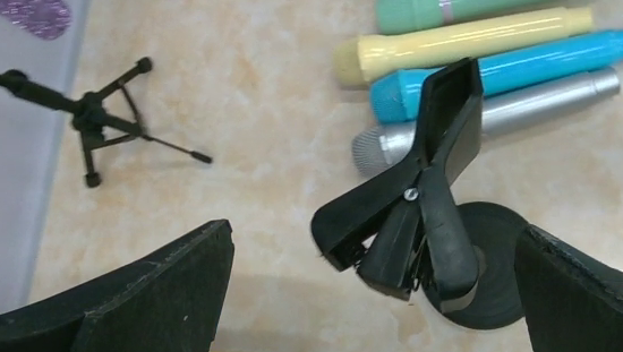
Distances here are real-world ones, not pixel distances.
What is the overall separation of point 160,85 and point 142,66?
29mm

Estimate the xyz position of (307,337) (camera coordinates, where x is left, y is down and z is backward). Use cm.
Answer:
(0.3, 15.4, -47.0)

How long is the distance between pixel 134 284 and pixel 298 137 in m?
0.42

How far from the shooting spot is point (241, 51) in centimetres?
56.2

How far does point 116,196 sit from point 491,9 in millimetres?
457

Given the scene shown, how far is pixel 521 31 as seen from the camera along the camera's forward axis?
411mm

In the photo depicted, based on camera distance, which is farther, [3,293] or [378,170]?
[3,293]

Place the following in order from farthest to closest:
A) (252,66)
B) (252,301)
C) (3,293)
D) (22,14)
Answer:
(3,293) > (252,66) > (252,301) > (22,14)

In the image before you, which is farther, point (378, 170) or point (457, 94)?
point (378, 170)

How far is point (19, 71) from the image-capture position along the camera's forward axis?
460mm

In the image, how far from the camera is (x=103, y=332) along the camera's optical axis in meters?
0.09

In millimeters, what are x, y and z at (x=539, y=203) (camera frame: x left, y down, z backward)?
(-199, 24, -406)

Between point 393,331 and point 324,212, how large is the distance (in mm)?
326

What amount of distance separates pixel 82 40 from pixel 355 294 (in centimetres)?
49.0

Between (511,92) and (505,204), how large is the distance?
99 millimetres

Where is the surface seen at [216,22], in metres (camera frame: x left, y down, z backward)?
(0.108, -0.179, -0.585)

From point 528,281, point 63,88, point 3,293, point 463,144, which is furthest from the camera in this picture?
point 63,88

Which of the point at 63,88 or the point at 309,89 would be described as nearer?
the point at 309,89

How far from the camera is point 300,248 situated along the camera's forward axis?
0.49 metres

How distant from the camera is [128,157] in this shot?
0.60 meters

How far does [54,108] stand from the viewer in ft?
1.56

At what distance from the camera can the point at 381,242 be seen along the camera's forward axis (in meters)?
0.14

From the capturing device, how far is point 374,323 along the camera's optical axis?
0.45m
